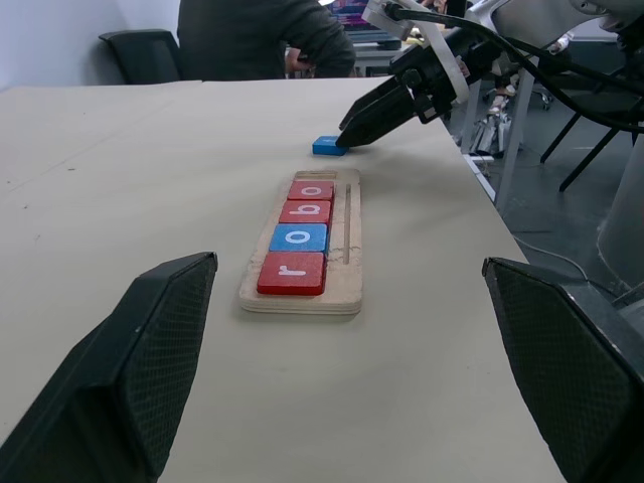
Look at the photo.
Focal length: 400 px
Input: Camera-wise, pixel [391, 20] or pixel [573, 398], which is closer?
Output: Pixel [573, 398], it seems.
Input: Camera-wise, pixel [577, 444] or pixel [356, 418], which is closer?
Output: Pixel [577, 444], it seems.
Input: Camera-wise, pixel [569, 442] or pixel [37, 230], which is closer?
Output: Pixel [569, 442], it seems.
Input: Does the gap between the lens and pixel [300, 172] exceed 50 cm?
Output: No
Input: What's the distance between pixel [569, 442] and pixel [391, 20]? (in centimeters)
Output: 29.6 cm
